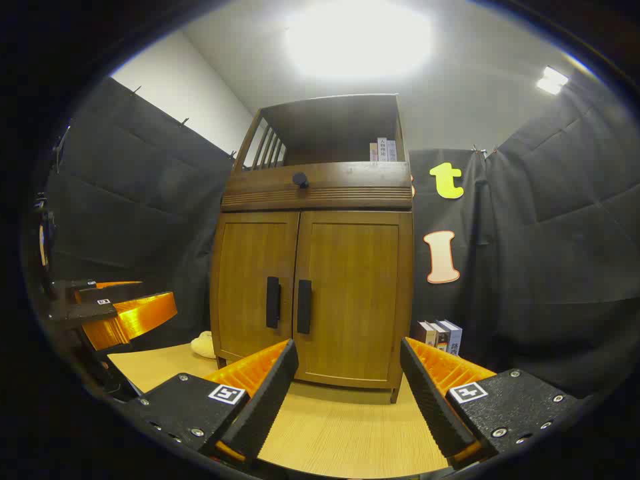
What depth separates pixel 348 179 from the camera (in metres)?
0.536

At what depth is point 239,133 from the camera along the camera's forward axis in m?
1.741

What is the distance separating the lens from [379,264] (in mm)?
464

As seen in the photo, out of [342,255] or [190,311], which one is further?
[190,311]

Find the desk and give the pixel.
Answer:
(335, 433)

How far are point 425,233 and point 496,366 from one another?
2.966ft

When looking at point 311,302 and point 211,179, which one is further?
point 211,179

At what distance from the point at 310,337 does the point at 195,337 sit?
3.321 ft

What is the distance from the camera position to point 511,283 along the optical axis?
63.2 cm

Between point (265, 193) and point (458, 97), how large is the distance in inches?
81.93

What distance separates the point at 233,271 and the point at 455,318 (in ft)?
3.223

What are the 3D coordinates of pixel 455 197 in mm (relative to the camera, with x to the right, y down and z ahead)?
(751, -285, 1010)

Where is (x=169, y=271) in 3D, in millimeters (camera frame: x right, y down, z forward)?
(-905, 196, 1032)

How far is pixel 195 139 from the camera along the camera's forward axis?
1.197m

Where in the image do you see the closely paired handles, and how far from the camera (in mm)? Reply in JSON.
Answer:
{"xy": [273, 303], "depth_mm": 474}

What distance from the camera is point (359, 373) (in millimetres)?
419

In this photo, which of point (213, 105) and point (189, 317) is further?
point (213, 105)

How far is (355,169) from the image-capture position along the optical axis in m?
0.538

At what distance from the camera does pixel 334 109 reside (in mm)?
730
